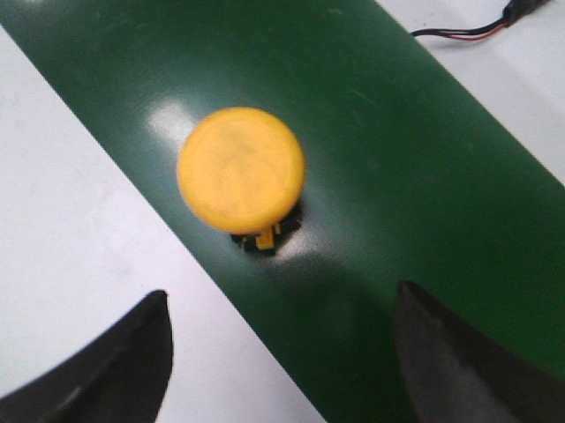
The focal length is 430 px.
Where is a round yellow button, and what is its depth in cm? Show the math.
Position in the image: (240, 169)
Endpoints: (196, 215), (285, 126)
Span in pixels = √((285 - 196)² + (215 - 126)²) = 126 px
Actual span ≈ 2.7 cm
Depth = focal length × actual span / span in pixels = 430 × 2.7 / 126 = 9.2 cm
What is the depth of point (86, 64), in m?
0.21
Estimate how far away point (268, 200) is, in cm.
9.0
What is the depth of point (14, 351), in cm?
26.2
